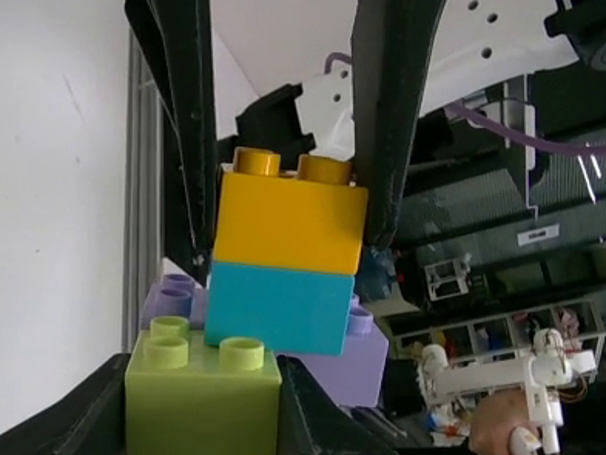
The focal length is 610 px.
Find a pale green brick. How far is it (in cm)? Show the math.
Location: (204, 403)
Edges: (125, 389), (279, 389)
Size in the image = 279 - 125 = 154 px
Actual size ≈ 3.1 cm
Depth = focal length · actual size / size in the image = 610 · 3.1 / 154 = 12.3 cm
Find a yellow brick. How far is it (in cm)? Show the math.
Location: (299, 222)
Edges: (221, 203), (364, 220)
Size in the image = √((364 - 221)² + (220 - 203)²) = 144 px
Actual size ≈ 3.1 cm
Depth = focal length · actual size / size in the image = 610 · 3.1 / 144 = 13.1 cm
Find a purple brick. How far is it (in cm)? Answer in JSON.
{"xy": [350, 377], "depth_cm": 15.4}
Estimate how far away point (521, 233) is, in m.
4.464
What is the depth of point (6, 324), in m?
0.346
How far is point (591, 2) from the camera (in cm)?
36.8
